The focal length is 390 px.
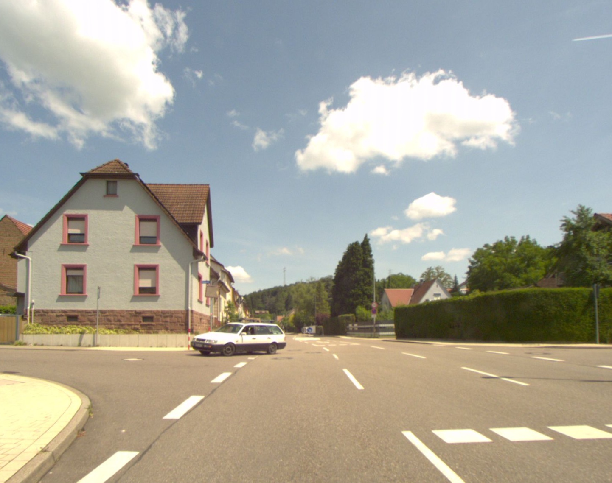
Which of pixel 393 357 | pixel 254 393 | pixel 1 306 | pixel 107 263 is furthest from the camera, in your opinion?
pixel 1 306

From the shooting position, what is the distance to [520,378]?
10056mm

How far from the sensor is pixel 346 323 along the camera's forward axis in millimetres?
51578

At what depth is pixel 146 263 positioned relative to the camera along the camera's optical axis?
69.6 ft

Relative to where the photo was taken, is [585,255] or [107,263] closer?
[107,263]

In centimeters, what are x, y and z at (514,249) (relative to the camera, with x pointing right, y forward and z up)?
(3484, 6793, -180)

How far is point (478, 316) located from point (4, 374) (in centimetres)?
2258

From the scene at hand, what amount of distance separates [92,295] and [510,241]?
222 feet

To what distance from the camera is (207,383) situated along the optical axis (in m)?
8.86

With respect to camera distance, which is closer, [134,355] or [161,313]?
[134,355]

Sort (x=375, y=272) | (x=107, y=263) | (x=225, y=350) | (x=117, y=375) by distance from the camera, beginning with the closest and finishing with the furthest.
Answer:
(x=117, y=375) < (x=225, y=350) < (x=107, y=263) < (x=375, y=272)

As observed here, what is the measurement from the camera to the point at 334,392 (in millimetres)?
8487

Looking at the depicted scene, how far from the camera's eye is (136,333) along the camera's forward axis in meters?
20.2

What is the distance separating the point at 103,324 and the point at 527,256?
65.1 metres

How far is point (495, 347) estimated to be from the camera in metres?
21.9

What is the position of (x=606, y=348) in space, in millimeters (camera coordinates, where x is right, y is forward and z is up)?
(15884, 20669, -5764)

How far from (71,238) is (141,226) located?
13.0 feet

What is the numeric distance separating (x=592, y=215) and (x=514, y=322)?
27.4 ft

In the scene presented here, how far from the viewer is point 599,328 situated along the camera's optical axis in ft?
67.8

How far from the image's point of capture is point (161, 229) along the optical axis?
2175cm

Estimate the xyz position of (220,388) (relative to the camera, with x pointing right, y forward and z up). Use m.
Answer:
(-1.99, 8.31, -3.35)

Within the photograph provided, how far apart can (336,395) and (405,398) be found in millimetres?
1454
